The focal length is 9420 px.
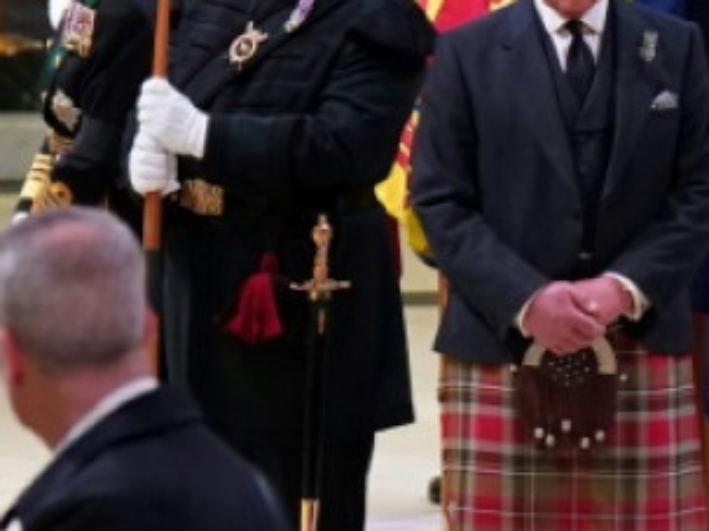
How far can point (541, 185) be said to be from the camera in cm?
1626

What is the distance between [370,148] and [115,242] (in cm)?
641

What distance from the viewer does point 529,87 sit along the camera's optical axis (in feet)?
53.5

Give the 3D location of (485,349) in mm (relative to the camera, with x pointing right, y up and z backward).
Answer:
(227, -146, -16301)

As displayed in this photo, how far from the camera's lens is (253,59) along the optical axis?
1668 centimetres

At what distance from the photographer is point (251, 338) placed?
16.6 m

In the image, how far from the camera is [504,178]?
53.6 ft

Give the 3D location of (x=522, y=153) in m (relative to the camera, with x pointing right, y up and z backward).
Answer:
(0.29, 0.19, -16.29)

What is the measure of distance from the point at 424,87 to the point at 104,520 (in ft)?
22.3

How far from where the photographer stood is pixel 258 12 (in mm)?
16774

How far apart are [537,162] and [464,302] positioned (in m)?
0.29

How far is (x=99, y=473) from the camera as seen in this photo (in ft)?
32.6

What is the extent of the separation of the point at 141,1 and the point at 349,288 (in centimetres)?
84

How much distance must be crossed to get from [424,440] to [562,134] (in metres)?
8.24

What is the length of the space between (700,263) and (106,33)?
4.43 feet

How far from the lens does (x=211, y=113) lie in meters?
16.6

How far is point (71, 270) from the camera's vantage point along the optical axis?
10062 mm

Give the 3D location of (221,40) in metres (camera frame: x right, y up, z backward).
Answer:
(-0.24, 0.40, -16.79)
